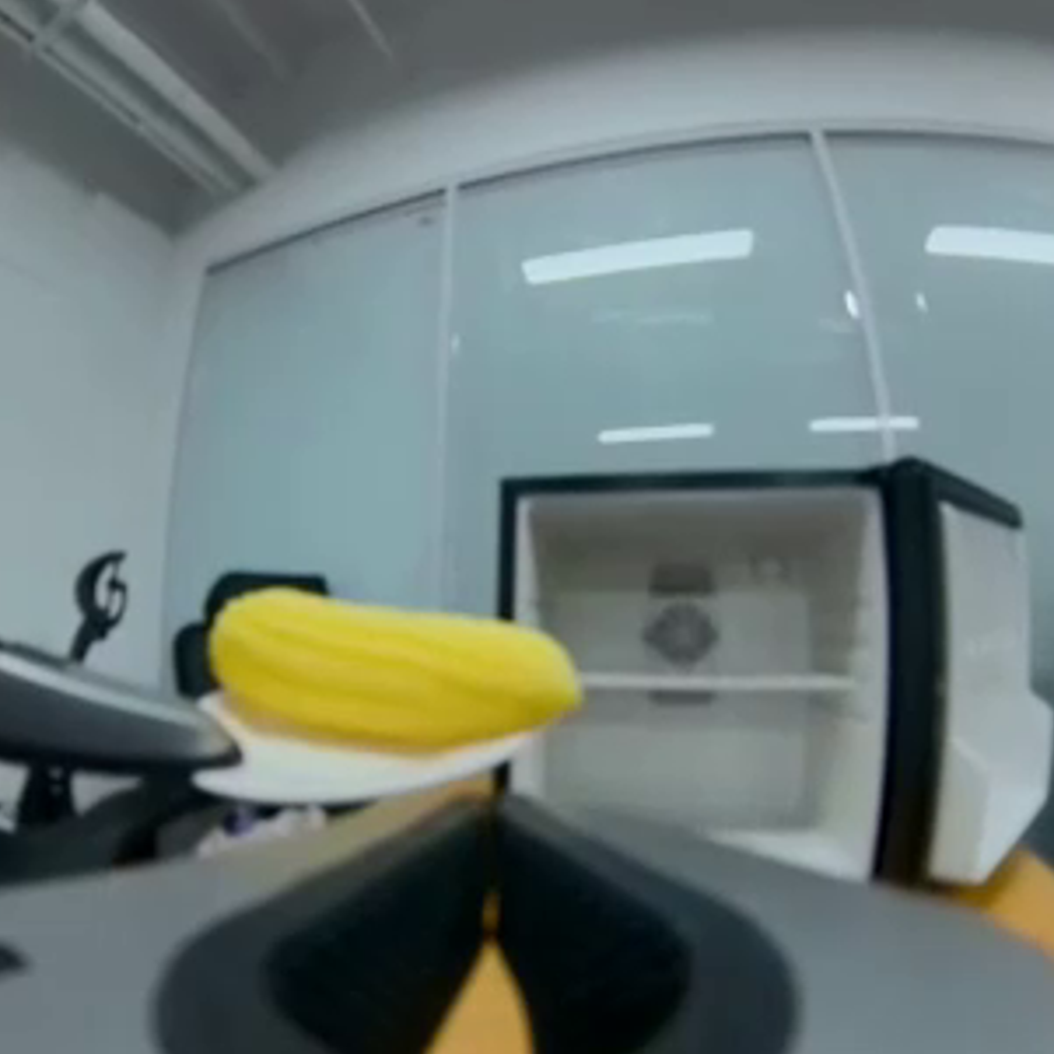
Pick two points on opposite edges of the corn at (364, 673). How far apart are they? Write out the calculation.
Physical size ≈ 14.4 cm
Edge pixels: (212, 650), (575, 707)
Size in pixels = √((575 - 212)² + (707 - 650)²) = 367 px
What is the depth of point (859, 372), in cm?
98.1
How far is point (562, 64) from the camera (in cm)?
133.5
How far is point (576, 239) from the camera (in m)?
1.260
